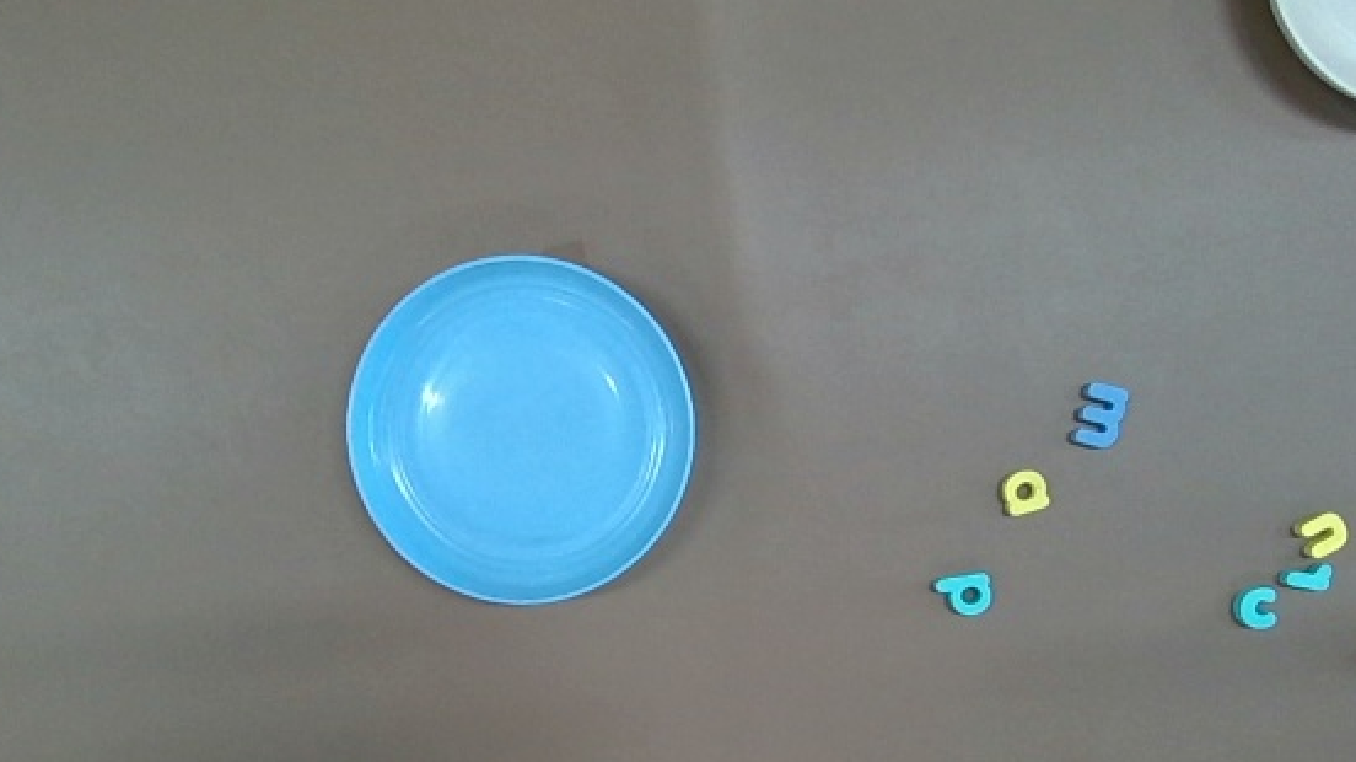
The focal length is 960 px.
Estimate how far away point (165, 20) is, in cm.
54.0
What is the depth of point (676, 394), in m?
0.542
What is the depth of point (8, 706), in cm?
58.7
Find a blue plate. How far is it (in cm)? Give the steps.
Pixel: (519, 401)
Endpoints: (520, 256), (520, 603)
Size in the image = 603 - 256 = 347 px
Physical size ≈ 19.7 cm
Depth = focal length * physical size / size in the image = 960 * 19.7 / 347 = 54.5 cm
